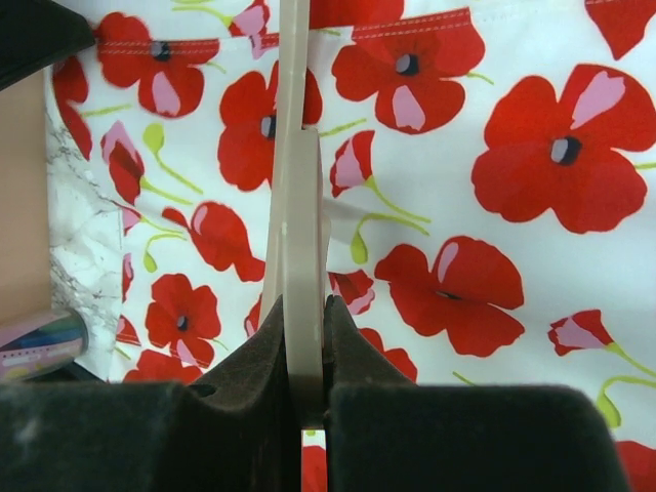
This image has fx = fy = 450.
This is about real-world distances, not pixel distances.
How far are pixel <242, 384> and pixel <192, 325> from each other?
20.7 cm
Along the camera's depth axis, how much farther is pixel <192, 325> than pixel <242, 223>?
4.2 cm
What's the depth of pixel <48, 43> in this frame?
18.9 cm
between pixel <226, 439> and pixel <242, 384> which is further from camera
Pixel <242, 384>
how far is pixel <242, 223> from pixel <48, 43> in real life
11.3 cm
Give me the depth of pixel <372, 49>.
18.2 cm
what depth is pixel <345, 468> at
3.0 cm
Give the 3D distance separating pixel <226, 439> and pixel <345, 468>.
1.9 cm
